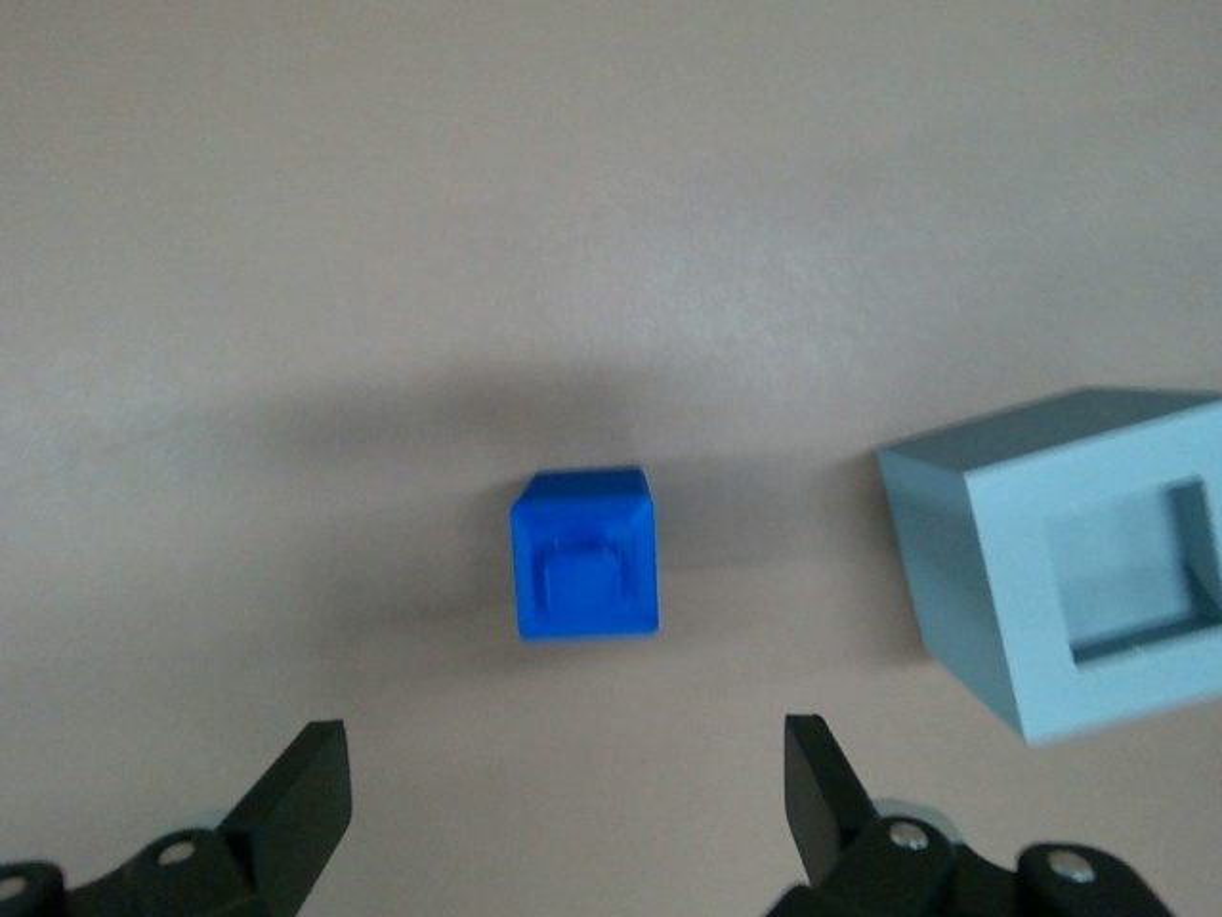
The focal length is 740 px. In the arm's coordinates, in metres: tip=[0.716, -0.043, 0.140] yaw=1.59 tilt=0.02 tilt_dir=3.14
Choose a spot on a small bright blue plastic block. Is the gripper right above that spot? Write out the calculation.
Small bright blue plastic block: pixel (587, 556)
Going straight down, the gripper lands at: (587, 618)
Gap right in the picture ~ 0.000 m
Gap up in the picture ~ 0.019 m
Picture right, in the arm's axes = (cos(yaw), sin(yaw)) = (cos(1.59), sin(1.59)) = (-0.019, 1.000)
Picture up, in the arm's axes = (-sin(yaw), cos(yaw)) = (-1.000, -0.019)
Move = gap right * picture right + gap up * picture up = 0.000 * (-0.019, 1.000) + 0.019 * (-1.000, -0.019) = (-0.019, 0.000) m
Goal = tip + move = (0.716, -0.043) + (-0.019, 0.000) = (0.697, -0.043) m
Distance to move = sqrt((-0.019)**2 + 0.000**2) = 0.019 m
Lined up (within 0.02 m)? 0.019 < 0.02, so yes
